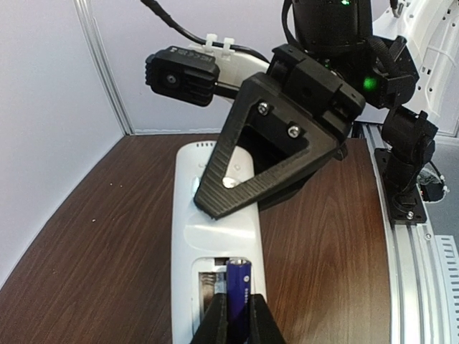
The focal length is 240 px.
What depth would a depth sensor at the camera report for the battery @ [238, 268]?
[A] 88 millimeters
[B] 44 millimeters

[A]

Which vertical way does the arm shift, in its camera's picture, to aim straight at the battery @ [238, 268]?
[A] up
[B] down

[A]

